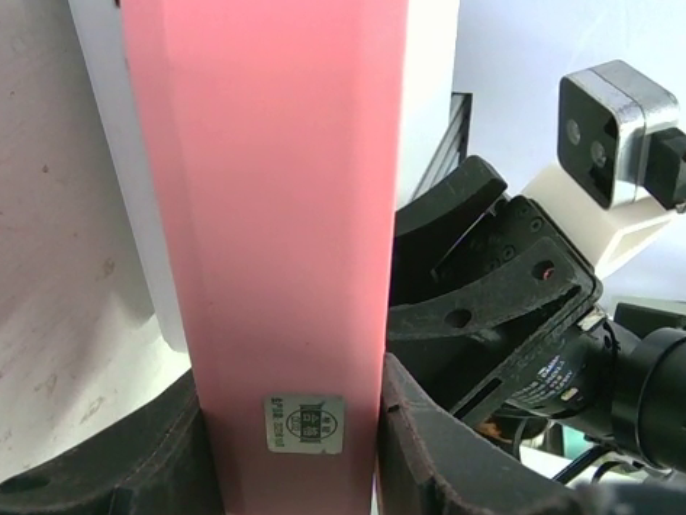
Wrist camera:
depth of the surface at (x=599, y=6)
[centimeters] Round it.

61 centimeters

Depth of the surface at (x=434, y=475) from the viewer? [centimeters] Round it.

8 centimeters

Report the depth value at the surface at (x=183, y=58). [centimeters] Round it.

7 centimeters

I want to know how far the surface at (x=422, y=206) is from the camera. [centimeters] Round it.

27 centimeters

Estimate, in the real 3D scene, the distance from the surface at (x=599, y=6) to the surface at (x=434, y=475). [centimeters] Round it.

64 centimeters

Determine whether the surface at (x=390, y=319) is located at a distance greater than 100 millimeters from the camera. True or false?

true

